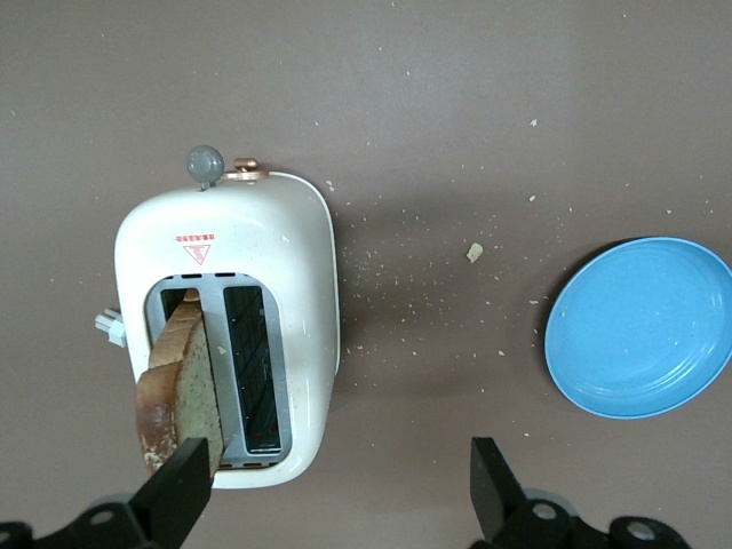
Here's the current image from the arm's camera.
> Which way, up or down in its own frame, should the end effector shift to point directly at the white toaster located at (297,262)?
up
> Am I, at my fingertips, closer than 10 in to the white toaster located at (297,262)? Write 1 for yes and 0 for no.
1
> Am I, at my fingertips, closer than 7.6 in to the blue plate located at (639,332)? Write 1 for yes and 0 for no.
0
